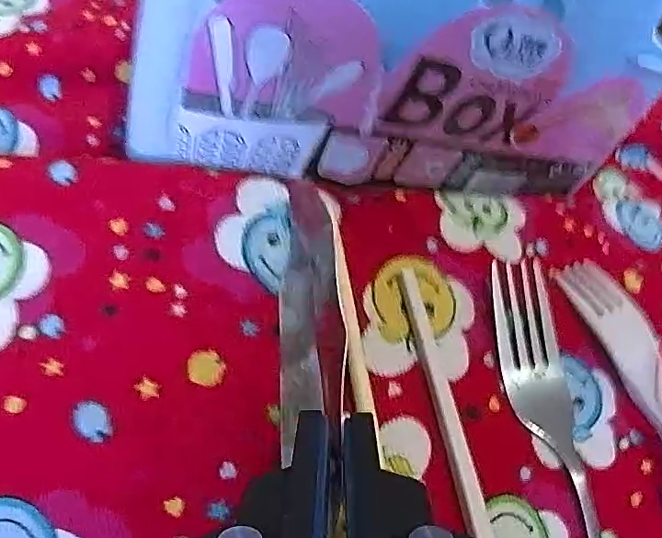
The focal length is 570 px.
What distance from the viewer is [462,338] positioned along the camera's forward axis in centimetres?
16.0

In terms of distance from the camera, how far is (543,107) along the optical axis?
17.1 cm

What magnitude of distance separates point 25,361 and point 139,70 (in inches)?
3.26

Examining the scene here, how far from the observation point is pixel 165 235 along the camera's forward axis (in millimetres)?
149

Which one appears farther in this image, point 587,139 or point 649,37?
point 587,139

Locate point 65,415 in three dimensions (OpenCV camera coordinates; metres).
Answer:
(-0.060, 0.033, 0.115)

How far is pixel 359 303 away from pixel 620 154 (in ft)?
0.706

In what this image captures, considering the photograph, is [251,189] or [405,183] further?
[405,183]

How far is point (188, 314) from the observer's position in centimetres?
13.9

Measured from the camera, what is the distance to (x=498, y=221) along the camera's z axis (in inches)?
7.65

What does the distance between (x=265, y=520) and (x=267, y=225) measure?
94mm

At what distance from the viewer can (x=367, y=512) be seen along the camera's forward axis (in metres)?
0.085

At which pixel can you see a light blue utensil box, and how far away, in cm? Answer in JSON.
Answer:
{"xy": [399, 20], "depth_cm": 13.4}

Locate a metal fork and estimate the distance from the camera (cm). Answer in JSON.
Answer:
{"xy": [537, 370], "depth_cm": 16.2}

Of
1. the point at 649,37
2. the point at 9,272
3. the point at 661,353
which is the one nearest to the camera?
the point at 9,272

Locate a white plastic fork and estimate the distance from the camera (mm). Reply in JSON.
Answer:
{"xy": [647, 379], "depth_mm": 167}

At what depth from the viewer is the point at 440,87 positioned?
0.506ft

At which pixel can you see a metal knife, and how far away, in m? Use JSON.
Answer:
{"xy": [302, 314], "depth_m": 0.144}

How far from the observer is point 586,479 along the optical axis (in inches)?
5.72

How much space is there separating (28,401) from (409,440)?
9.3cm

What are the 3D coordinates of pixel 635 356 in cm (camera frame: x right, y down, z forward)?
(10.2, 2.9, 17.0)
